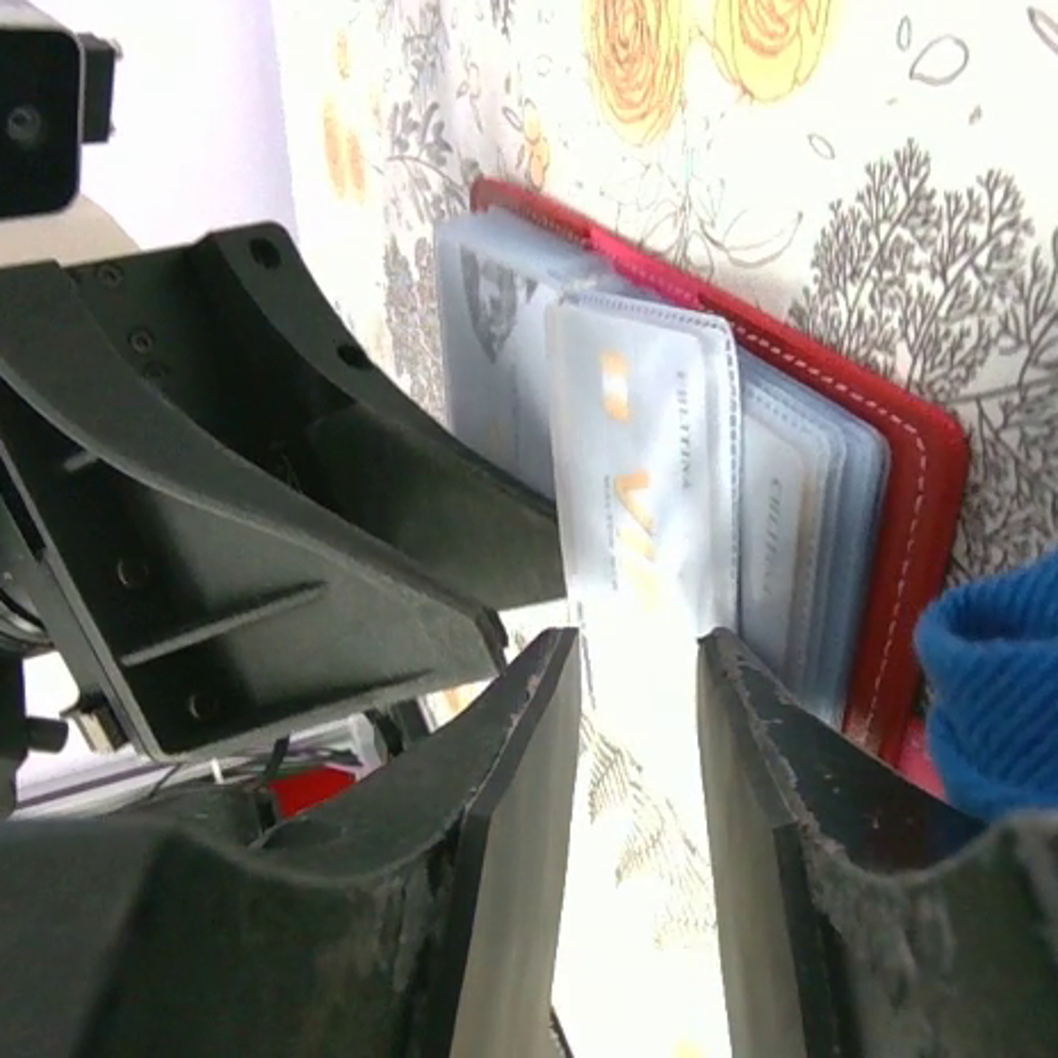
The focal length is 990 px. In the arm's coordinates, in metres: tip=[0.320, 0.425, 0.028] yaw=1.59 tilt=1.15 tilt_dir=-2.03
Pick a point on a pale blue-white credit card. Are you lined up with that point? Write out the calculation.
Pale blue-white credit card: pixel (648, 477)
Going straight down, the gripper lands at: (772, 606)
Offset right in the image ≈ -0.019 m
Offset up in the image ≈ 0.018 m
Image right, in the arm's axes = (cos(yaw), sin(yaw)) = (cos(1.59), sin(1.59)) = (-0.019, 1.000)
Image up, in the arm's axes = (-sin(yaw), cos(yaw)) = (-1.000, -0.019)
Move = offset right * image right + offset up * image up = -0.019 * (-0.019, 1.000) + 0.018 * (-1.000, -0.019) = (-0.018, -0.019) m
New position = tip + move = (0.320, 0.425) + (-0.018, -0.019) = (0.302, 0.406) m
Distance to move = sqrt((-0.018)^2 + (-0.019)^2) = 0.026 m
Lined up (within 0.02 m)? 0.026 >= 0.02, so no
